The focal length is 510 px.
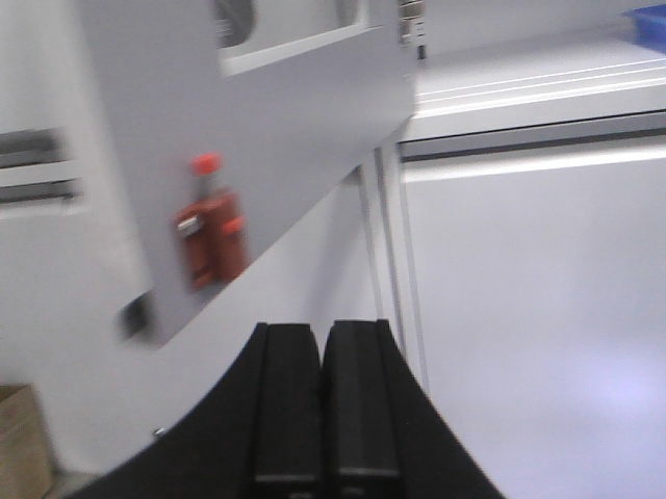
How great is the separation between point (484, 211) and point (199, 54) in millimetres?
423

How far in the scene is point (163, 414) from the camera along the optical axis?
33.21 inches

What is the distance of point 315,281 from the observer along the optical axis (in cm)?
65.7

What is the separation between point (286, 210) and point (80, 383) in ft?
2.447

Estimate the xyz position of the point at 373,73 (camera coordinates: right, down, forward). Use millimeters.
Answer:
(41, -121, 407)

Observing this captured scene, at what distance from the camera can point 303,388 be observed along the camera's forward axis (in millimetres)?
94

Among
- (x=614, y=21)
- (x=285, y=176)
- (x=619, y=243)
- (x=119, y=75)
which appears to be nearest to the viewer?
(x=119, y=75)

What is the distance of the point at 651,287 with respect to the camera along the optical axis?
550 millimetres

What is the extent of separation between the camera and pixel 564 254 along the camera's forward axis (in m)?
0.560

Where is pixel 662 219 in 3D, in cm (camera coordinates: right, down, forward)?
(34.0, -0.7, 51.6)

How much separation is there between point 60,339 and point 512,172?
72.8cm

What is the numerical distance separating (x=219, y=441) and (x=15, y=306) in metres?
0.897

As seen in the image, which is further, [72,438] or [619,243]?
[72,438]

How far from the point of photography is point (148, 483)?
0.066 m

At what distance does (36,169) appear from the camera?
70.3 centimetres

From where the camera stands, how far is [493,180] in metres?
0.544

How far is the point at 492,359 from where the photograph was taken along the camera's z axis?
639mm

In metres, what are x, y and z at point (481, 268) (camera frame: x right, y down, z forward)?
(0.184, 0.049, 0.593)

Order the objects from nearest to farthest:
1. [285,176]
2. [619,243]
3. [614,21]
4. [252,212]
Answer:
[252,212]
[285,176]
[619,243]
[614,21]

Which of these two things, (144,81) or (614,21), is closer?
(144,81)

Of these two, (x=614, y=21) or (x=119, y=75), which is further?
(x=614, y=21)

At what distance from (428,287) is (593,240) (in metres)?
0.184
